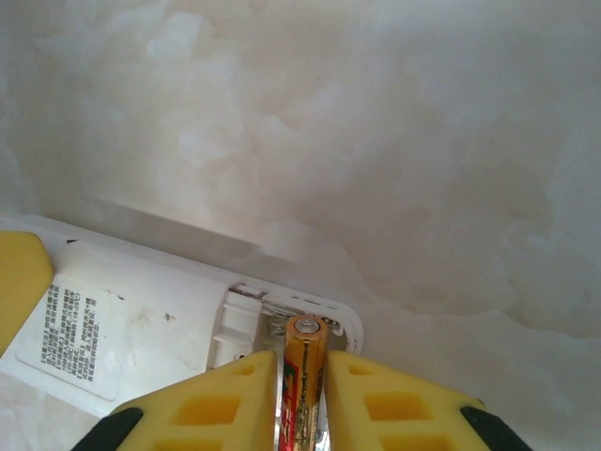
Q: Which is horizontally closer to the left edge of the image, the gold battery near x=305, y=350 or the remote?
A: The remote.
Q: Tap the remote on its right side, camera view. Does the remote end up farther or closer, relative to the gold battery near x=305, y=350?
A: Farther.
